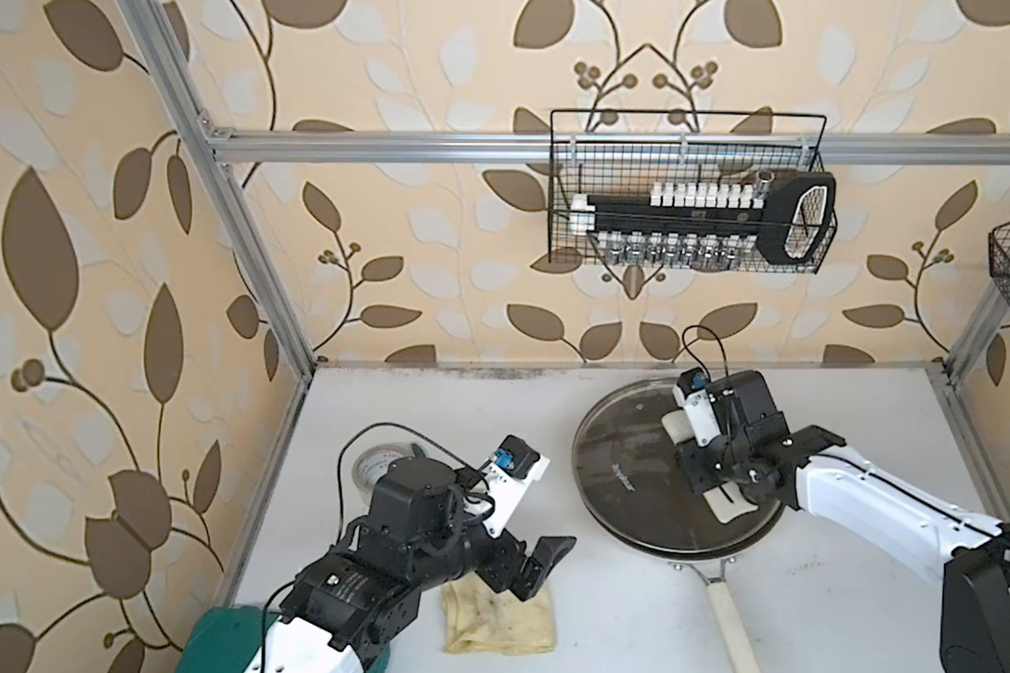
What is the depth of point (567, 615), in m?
0.94
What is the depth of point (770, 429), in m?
0.73
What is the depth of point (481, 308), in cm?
116.8
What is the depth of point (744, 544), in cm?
89.8
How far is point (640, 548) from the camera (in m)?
0.90
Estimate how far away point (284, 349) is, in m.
1.21
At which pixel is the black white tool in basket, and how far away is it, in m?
(679, 220), 0.847 m
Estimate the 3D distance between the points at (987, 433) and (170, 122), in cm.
134.0
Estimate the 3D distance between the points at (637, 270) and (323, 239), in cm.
49.5
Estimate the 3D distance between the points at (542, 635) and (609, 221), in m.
0.54
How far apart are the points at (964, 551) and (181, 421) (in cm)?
92.2
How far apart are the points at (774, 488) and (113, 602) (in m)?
0.76
